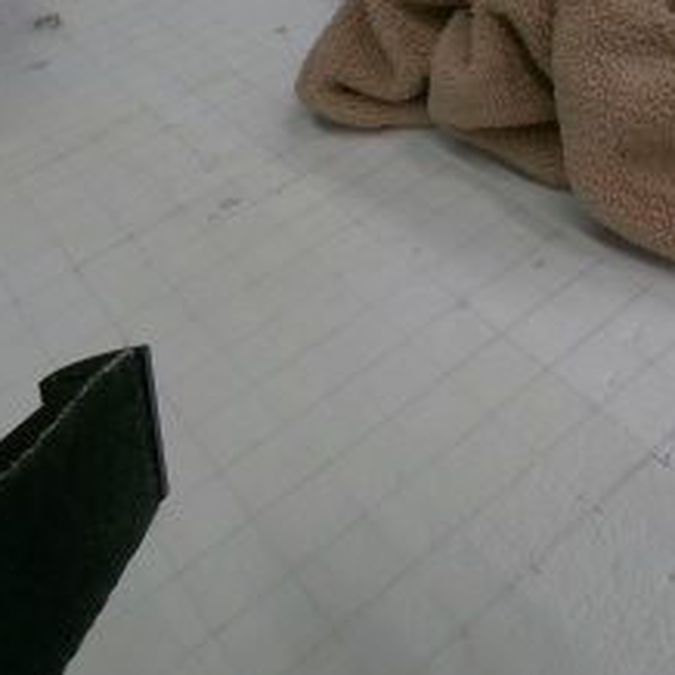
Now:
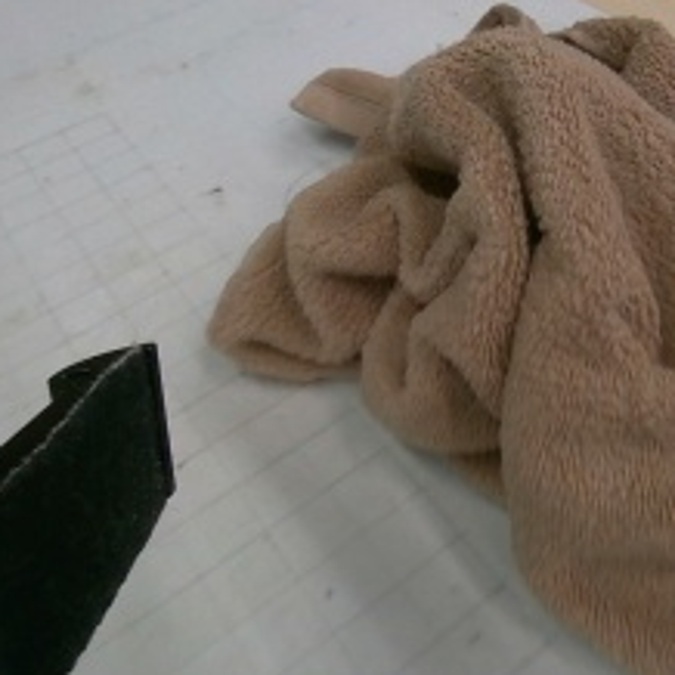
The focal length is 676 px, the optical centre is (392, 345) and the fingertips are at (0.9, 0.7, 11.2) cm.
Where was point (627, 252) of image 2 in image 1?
out of view
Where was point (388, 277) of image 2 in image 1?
[448, 3]
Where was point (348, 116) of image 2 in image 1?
out of view
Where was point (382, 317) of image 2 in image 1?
[445, 33]
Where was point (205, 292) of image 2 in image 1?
[282, 87]
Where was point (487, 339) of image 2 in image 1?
out of view
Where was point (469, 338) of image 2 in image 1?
out of view
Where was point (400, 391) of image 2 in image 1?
[468, 64]
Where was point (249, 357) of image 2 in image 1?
[331, 100]
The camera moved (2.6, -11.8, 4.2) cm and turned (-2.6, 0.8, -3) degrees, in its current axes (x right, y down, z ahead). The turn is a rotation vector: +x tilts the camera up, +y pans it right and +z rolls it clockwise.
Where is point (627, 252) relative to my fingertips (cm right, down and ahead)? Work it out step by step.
Same point in image 1: out of view, so can't triangulate
Depth by eye: about 16.9 cm
Right of the camera = (x - centre x) * depth / focal length = (627 - 392) * 16.9 / 676 = 5.9 cm
Down from the camera = (y - centre y) * depth / focal length = (252 - 345) * 16.9 / 676 = -2.3 cm
Offset = (right, down, depth) - fingertips = (5.9, -2.3, 16.9) - (0.9, 0.7, 11.2) = (5.0, -3.0, 5.7) cm
Between the fingers? no
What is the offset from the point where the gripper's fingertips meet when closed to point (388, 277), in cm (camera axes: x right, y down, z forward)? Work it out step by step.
Same point in image 1: (448, 3)
Lens distortion: small
Without the rotation = (448, 3) rotated by (2.6, -0.8, 3) degrees = (459, -33)
Disparity in y = -33 - 277 = -310 px
Pixels from centre = -33 - 345 = -378 px
Depth = (focal length * move down - pixels from centre * move ahead) / disparity = (676 * (-11.8) - (-378) * 4.2) / (-310) = (-7976.8 - (-1587.6)) / (-310) = -6389.2 / (-310) = 20.6 cm
Right of the camera = (x - centre x) * depth / focal length = (388 - 392) * 20.6 / 676 = -0.1 cm
Down from the camera = (y - centre y) * depth / focal length = (277 - 345) * 20.6 / 676 = -2.1 cm
Offset = (right, down, depth) - fingertips = (-0.1, -2.1, 20.6) - (0.9, 0.7, 11.2) = (-1.0, -2.8, 9.4) cm
Between the fingers? no
